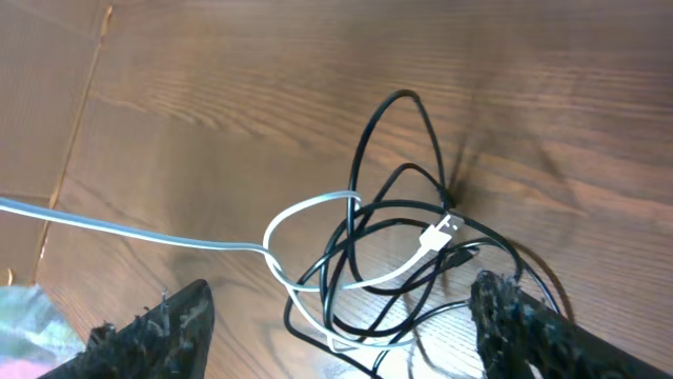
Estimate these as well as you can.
Which sits closer to the camera, the point at (656,198) or the point at (131,51), in this frame?
the point at (656,198)

Depth to the point at (507,164), please.
about 28.7 cm

Which one's nearer, the point at (473,246) or the point at (382,55)?
the point at (473,246)

